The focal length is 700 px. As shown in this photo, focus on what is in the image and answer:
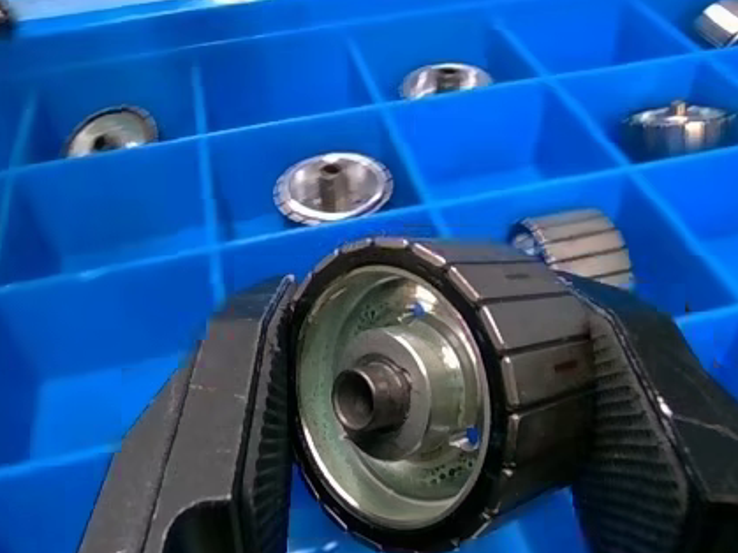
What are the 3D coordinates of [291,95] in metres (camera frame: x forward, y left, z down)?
(0.225, 0.026, -0.060)

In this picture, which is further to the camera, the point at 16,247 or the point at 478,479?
the point at 16,247

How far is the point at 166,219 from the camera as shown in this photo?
0.627 ft

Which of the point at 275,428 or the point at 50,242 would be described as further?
the point at 50,242

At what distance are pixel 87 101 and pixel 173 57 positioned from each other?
0.030m

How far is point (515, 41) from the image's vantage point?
0.736 ft

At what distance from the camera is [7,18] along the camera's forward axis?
0.104 m

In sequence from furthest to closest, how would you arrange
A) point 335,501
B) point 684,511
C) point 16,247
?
point 16,247 → point 335,501 → point 684,511

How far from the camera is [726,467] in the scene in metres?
0.063

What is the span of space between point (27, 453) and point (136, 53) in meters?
0.120

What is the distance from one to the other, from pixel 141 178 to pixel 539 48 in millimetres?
141

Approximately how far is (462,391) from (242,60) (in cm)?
16.8

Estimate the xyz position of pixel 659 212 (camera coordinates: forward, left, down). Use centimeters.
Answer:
(16.6, -6.9, -1.5)

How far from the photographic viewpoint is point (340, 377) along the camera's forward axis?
0.263ft

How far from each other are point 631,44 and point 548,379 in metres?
0.202

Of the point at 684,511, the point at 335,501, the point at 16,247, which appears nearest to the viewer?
the point at 684,511

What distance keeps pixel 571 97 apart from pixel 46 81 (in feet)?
0.513

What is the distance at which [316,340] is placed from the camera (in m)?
0.087

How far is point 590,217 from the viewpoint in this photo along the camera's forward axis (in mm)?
165

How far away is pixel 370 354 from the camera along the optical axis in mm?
81

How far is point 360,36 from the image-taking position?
220mm

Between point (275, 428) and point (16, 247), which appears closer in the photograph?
point (275, 428)

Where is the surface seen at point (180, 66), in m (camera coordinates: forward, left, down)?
(0.211, 0.059, -0.066)
